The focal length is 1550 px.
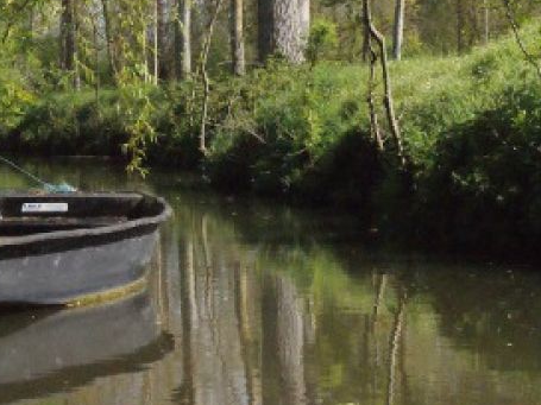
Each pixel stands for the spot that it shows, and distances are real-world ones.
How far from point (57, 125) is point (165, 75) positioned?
9.63 metres

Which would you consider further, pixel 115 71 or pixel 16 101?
pixel 16 101

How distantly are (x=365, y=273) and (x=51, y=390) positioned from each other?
6.51m

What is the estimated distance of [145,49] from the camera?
13300 millimetres

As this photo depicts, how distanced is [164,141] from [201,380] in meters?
24.5

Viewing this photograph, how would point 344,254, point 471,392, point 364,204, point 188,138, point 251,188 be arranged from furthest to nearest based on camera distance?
point 188,138 → point 251,188 → point 364,204 → point 344,254 → point 471,392

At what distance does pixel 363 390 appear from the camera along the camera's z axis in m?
11.3

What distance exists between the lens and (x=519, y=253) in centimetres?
1839

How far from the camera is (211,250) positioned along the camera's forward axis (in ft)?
67.2

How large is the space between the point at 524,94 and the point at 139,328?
664 cm

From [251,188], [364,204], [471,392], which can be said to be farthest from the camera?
[251,188]

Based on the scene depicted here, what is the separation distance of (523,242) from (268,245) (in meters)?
3.79

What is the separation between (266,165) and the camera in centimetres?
2723

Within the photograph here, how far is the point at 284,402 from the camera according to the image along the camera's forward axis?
1098 centimetres

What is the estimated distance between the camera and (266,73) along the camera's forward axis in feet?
98.1

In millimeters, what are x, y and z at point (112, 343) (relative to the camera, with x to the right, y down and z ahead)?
(-1390, 1244, 13641)

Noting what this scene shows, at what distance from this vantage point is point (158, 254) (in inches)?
802

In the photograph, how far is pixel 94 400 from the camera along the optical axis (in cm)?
1127

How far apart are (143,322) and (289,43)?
1697 centimetres

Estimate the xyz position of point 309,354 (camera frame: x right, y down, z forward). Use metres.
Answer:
(0.32, 1.25, 12.85)

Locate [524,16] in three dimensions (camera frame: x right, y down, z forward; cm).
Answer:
(291, -214, 1791)

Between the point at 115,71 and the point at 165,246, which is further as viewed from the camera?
the point at 165,246
